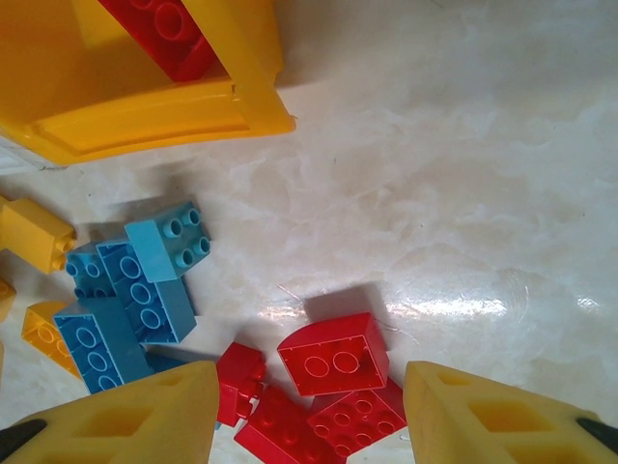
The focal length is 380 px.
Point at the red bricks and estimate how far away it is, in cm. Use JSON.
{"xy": [333, 357], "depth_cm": 18.8}
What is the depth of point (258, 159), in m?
0.184
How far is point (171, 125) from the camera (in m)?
0.149
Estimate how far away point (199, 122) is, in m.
0.145
